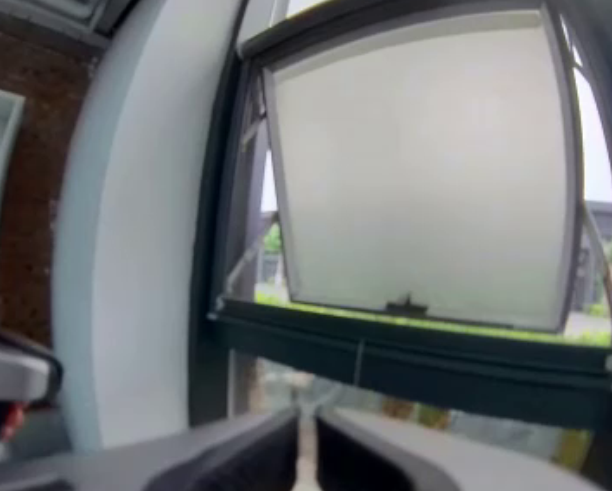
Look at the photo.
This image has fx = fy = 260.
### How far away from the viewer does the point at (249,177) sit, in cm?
79.4 centimeters

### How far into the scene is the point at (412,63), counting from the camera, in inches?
23.0 inches

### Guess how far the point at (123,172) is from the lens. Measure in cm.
50.7 centimeters

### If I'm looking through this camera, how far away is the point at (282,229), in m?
0.851 meters

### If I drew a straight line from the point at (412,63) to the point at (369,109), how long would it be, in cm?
16.6 centimeters

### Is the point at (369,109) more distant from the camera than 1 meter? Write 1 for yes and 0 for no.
0

